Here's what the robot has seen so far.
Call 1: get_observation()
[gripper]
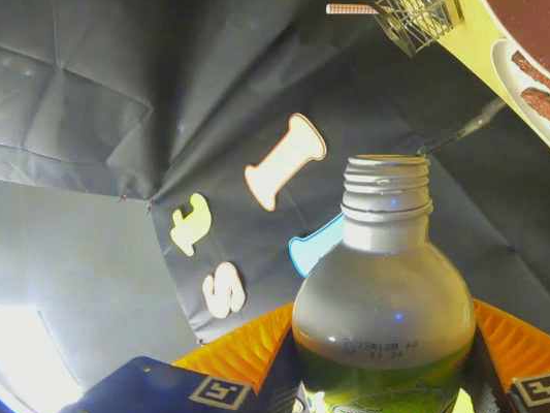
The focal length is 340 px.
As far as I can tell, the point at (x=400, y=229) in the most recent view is 9 cm from the camera.
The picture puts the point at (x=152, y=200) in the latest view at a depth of 141 cm.
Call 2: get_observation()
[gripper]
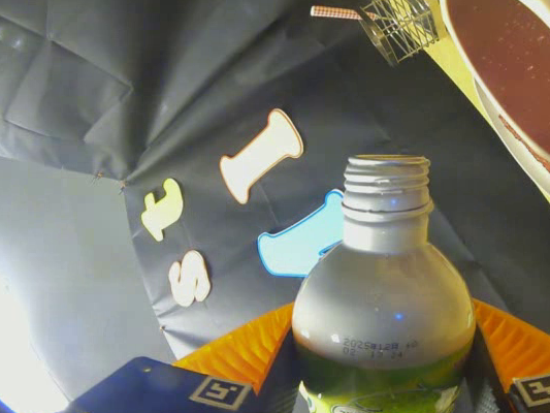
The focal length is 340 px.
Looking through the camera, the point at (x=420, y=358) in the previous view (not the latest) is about 9 cm away.
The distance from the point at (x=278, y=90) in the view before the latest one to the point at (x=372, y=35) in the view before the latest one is 31 cm.
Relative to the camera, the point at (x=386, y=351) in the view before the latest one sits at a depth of 9 cm.
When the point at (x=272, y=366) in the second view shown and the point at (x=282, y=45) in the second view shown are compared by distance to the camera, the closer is the point at (x=272, y=366) in the second view shown.
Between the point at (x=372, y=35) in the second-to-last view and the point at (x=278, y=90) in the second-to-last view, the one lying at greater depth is the point at (x=278, y=90) in the second-to-last view.
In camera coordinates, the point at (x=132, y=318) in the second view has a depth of 117 cm.
